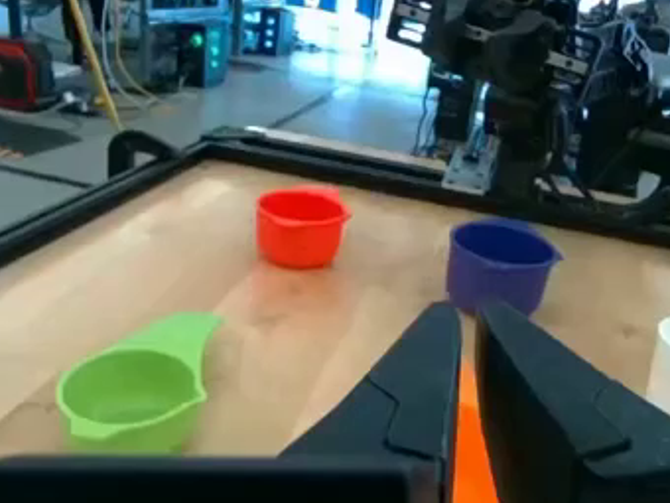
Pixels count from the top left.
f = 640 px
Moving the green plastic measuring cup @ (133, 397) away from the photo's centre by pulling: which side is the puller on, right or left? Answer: Left.
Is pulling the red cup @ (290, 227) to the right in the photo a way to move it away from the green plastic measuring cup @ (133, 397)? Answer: Yes.
